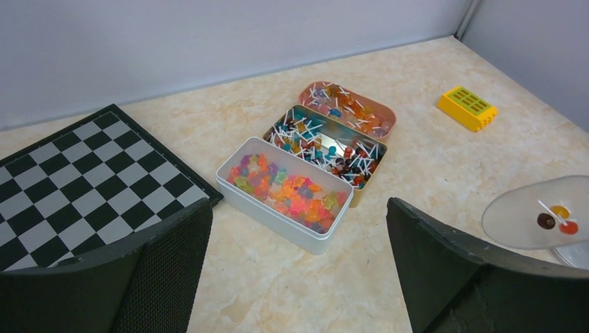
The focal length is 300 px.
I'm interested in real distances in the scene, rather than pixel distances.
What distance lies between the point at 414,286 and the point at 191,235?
0.289ft

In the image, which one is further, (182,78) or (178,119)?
(182,78)

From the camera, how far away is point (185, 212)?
120mm

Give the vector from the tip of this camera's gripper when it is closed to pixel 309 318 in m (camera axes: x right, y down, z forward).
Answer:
(0.013, 0.174, 0.232)

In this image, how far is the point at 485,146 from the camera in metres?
0.590

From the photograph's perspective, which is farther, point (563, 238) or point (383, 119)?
point (383, 119)

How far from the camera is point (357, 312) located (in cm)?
38.9

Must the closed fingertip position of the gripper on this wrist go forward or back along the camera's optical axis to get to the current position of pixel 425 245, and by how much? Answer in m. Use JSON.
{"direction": "back", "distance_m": 0.046}

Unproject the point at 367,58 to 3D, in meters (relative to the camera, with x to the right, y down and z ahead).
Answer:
(0.174, -0.274, 0.759)

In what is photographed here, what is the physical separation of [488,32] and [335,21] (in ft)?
1.489

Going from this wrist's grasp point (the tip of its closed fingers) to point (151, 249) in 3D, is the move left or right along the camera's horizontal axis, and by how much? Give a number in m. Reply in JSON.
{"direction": "left", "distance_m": 0.043}

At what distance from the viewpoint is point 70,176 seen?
467 mm

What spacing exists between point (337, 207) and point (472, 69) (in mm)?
574

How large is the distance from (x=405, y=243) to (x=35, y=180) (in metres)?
0.563

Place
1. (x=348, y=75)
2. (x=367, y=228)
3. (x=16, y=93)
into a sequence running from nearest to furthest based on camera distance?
1. (x=367, y=228)
2. (x=16, y=93)
3. (x=348, y=75)

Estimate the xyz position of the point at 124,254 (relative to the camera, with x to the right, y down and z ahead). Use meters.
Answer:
(-0.045, 0.023, 0.077)

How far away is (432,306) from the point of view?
98 millimetres

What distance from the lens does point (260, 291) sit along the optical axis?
398 mm

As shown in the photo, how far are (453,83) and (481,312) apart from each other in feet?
2.478

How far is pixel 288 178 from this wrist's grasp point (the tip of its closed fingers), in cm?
34.6

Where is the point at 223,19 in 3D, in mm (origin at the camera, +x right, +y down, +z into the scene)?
(-151, -292, 592)

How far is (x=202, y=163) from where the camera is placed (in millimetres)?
525

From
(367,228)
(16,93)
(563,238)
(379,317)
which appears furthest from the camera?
(16,93)

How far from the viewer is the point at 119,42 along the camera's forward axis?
542 millimetres

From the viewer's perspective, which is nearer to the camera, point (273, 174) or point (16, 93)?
point (273, 174)

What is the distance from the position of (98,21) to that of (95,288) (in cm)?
60.2

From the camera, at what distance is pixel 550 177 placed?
0.549 metres
